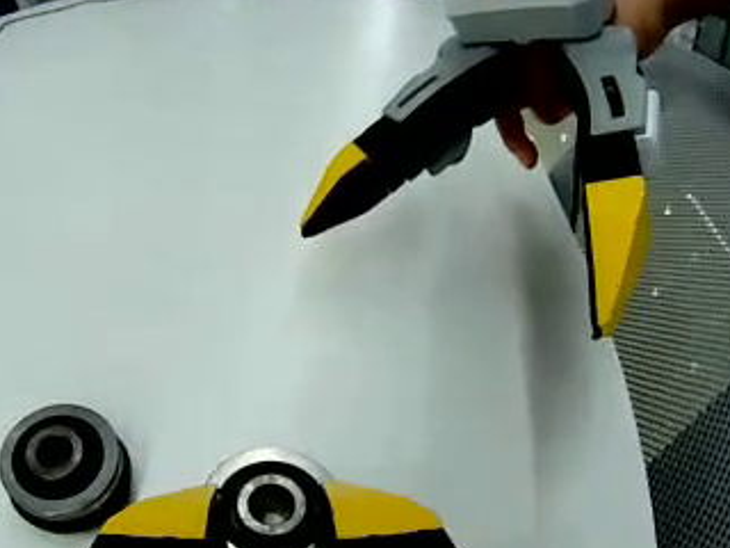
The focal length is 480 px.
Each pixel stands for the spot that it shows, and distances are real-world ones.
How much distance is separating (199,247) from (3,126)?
27.4 centimetres

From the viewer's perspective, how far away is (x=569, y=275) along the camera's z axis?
0.873 feet

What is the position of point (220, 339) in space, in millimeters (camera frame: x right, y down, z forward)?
(-59, 27, 191)

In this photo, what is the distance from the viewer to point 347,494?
10.5 cm

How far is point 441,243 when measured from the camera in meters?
0.269

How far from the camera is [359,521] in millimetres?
89

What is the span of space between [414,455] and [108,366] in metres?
0.122

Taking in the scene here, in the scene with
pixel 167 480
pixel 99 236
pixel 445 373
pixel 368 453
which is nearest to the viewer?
pixel 167 480

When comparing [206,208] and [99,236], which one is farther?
[206,208]

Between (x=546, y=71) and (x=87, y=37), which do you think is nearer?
(x=546, y=71)

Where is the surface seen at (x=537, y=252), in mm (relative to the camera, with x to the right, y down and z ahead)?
(105, -12, 279)

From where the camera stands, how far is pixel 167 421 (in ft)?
0.511

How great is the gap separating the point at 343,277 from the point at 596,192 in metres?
0.126

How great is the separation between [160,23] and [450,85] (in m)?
0.692

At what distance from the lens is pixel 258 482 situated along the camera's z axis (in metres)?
0.125

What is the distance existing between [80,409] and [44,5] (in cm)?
136.6

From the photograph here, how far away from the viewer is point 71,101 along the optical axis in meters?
0.378

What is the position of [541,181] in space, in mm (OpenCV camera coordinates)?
(142, -71, 360)

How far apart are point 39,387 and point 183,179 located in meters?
0.171

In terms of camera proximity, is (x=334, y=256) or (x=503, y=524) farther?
(x=334, y=256)

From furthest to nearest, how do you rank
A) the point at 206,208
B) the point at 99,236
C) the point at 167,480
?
the point at 206,208 → the point at 99,236 → the point at 167,480

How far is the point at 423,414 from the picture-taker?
7.05 inches

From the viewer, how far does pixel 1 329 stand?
0.168 m
